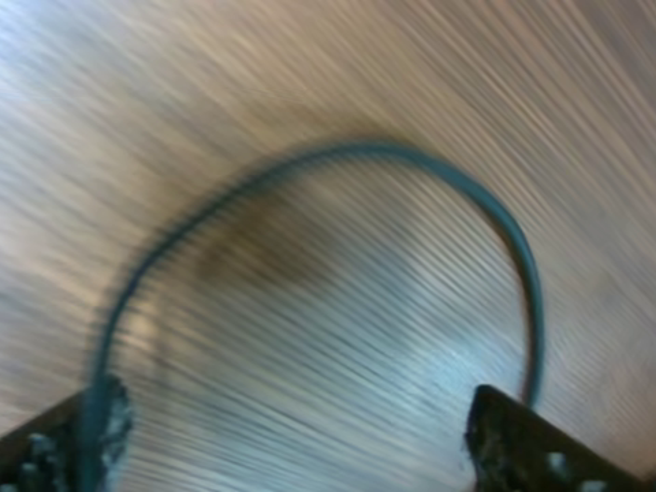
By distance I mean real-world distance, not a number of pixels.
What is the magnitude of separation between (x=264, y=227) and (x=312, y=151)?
0.073 feet

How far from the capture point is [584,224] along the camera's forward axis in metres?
0.15

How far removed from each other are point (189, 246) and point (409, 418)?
0.09 m

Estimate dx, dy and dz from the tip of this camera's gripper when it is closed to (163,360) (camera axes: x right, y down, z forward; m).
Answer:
(-0.035, -0.005, 0.014)

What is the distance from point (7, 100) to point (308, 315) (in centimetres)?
8.4

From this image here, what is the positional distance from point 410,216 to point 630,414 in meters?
0.15

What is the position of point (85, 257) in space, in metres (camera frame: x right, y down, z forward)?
(-0.054, 0.003, 0.096)

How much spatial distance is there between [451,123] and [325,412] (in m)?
0.09

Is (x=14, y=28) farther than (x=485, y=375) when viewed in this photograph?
No

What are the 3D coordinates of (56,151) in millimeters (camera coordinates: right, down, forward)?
(-56, -20, 89)

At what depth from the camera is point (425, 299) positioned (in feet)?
0.44

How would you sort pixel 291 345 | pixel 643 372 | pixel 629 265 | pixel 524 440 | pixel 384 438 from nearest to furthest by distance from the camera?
pixel 524 440
pixel 291 345
pixel 384 438
pixel 629 265
pixel 643 372

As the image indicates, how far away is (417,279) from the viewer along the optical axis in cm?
13.1

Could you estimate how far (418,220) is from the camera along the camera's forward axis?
0.413 feet

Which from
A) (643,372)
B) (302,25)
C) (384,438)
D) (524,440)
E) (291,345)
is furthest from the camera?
(643,372)

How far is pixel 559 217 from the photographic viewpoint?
0.14 metres

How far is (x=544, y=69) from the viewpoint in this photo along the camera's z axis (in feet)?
0.42

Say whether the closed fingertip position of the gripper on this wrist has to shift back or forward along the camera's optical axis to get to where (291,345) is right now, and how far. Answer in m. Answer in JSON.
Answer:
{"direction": "forward", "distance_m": 0.027}

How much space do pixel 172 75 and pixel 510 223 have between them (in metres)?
0.10

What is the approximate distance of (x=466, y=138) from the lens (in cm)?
12.4

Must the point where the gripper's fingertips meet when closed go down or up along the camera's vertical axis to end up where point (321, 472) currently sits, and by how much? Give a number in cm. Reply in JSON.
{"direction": "down", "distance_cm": 3.7}

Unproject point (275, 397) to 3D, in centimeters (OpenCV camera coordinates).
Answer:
(-1.5, 4.3, 12.4)

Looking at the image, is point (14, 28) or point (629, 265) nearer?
point (14, 28)

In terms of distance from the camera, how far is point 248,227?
0.354 feet

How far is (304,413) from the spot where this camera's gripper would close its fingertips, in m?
0.04

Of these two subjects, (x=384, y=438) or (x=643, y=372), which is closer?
(x=384, y=438)

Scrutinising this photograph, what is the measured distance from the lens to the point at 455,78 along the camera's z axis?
0.12 m
